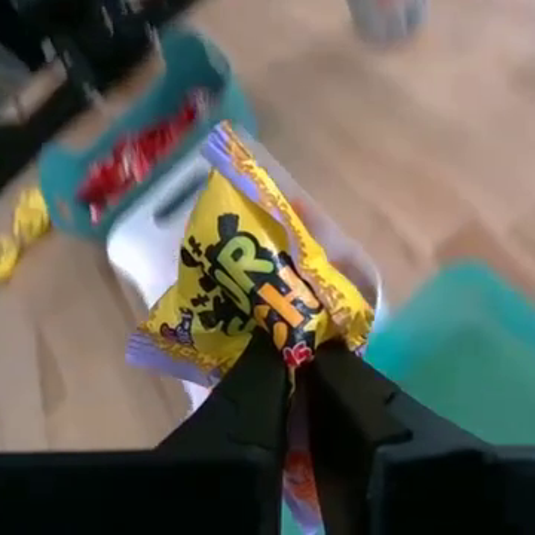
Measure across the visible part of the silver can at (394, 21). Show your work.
Actual span ~ 5.6 cm
Endpoints: (354, 21), (421, 21)
Span in the image = 421 - 354 = 67 px
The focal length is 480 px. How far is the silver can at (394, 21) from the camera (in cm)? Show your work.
Depth = focal length * actual span / span in the image = 480 * 5.6 / 67 = 40.1 cm
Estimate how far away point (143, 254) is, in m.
0.387
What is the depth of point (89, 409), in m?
0.421
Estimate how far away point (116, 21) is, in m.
0.597
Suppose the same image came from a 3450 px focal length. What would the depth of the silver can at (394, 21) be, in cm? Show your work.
Depth = focal length * actual span / span in the image = 3450 * 5.6 / 67 = 288.4 cm
